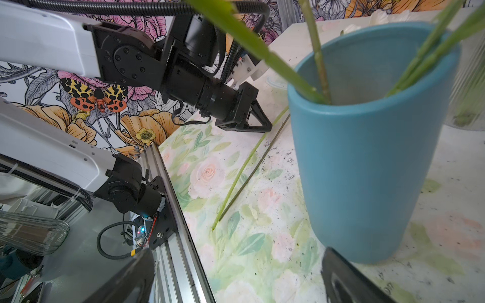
**Is the blue vase lost if only the left half of the frame is kept?**
Yes.

**If you slide a card upward over the picture from the bottom, which of the pink bloom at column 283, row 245 or the blue vase disappears later?**
The blue vase.

